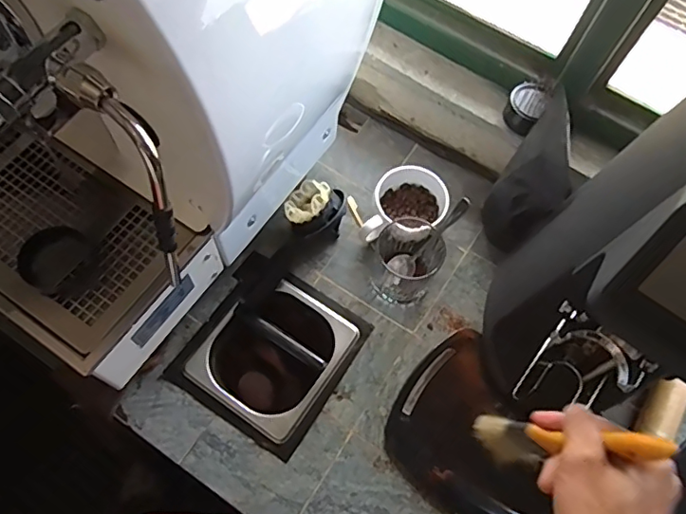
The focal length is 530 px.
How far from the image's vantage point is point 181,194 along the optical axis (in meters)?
0.535

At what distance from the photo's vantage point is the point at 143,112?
451 millimetres

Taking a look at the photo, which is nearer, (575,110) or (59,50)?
(59,50)

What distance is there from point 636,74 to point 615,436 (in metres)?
0.519

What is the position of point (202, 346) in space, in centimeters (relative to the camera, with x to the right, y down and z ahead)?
(-18.1, 11.6, 66.9)

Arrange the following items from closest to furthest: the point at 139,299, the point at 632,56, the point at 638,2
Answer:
the point at 139,299 → the point at 638,2 → the point at 632,56

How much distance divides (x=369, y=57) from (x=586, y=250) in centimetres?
46.5

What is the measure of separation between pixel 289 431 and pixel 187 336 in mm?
180

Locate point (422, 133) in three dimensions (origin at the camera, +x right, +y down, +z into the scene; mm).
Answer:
(124, -193, 842)

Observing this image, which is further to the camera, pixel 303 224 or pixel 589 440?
pixel 303 224

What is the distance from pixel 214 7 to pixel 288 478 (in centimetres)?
49.8

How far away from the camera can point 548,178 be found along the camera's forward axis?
0.589m

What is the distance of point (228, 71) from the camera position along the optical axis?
0.462 m

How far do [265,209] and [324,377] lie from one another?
0.738 feet

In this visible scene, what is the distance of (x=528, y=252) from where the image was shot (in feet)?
2.021

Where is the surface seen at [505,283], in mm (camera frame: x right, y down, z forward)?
(200, 33, 660)

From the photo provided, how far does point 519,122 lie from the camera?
718 millimetres

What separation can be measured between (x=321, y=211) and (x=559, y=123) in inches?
11.64

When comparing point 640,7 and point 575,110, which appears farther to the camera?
point 575,110

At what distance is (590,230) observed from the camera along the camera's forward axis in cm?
48.6

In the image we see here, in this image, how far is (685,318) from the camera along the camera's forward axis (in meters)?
0.361

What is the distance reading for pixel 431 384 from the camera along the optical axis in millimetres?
656

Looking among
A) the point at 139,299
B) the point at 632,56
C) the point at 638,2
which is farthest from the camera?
the point at 632,56
